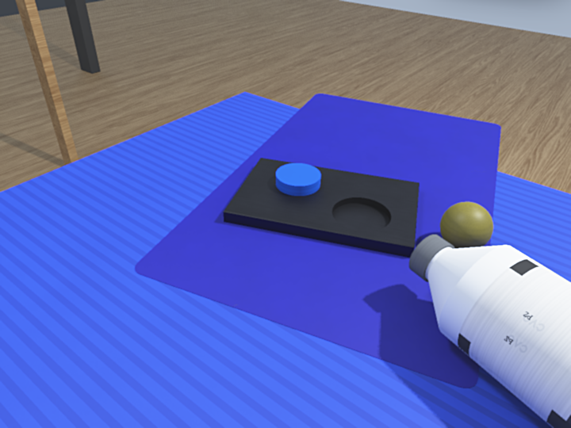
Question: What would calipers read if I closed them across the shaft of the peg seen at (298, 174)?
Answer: 42 millimeters

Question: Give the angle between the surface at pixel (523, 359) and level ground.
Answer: 72 degrees

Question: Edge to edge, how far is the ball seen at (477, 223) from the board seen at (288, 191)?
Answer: 18 millimeters

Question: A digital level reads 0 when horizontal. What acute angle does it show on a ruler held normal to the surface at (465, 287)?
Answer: 39 degrees

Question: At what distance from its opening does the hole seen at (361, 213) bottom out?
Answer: 6 millimeters

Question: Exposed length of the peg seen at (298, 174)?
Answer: 10 millimeters

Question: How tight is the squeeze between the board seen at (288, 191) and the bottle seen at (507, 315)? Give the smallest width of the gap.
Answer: 31 millimeters

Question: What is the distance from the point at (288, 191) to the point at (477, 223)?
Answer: 159 millimeters

